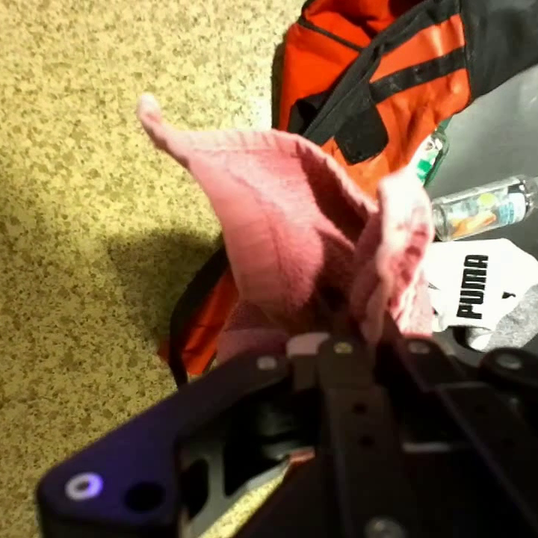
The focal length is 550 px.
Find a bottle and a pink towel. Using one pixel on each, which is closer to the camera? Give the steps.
Bottle: pixel (490, 206), depth: about 40.8 cm
Pink towel: pixel (327, 245), depth: about 15.9 cm
Compare the depths: 15.9 < 40.8
Closer: pink towel
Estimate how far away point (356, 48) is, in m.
0.38
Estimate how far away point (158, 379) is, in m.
0.45
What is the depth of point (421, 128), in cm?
36.6
